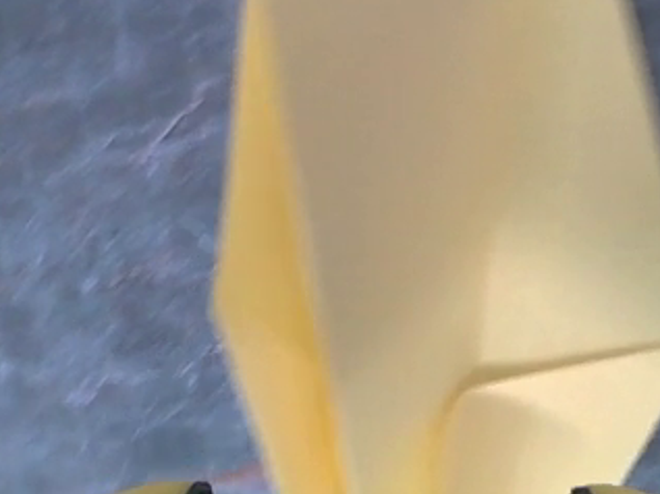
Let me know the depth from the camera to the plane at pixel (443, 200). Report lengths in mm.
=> 167 mm
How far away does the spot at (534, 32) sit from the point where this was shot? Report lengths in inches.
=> 6.5 in
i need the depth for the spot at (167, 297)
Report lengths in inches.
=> 8.3 in
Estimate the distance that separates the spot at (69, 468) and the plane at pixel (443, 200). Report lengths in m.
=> 0.132 m
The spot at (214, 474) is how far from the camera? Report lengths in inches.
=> 8.2 in
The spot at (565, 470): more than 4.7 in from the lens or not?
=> yes
